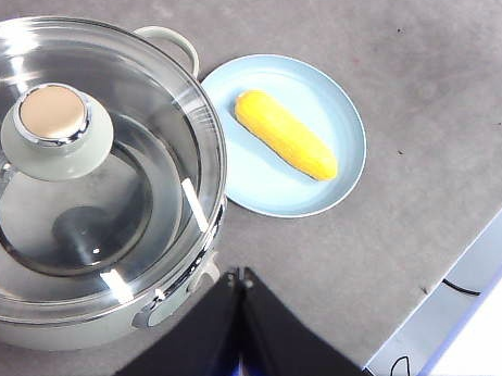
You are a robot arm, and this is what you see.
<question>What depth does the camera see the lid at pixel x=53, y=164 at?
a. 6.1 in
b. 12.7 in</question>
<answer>b</answer>
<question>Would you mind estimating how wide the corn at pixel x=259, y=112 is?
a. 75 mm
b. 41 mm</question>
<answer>b</answer>
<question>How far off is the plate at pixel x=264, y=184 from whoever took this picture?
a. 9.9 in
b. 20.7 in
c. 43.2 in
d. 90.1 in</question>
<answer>b</answer>
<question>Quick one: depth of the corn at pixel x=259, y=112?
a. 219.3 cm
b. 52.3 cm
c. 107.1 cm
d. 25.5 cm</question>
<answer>b</answer>
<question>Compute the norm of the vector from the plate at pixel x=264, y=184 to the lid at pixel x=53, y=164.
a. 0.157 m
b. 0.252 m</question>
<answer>b</answer>
